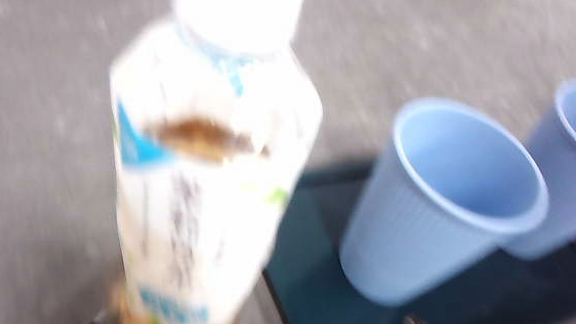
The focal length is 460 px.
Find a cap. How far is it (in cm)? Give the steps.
Location: (242, 12)
Edges: (175, 14), (298, 14)
Apparent size = 298 − 175 = 123 px
Real size ≈ 3.0 cm
Depth = focal length × real size ÷ apparent size = 460 × 3.0 ÷ 123 = 11.2 cm
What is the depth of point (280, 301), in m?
0.294
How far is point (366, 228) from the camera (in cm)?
27.5
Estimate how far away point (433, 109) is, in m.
0.260
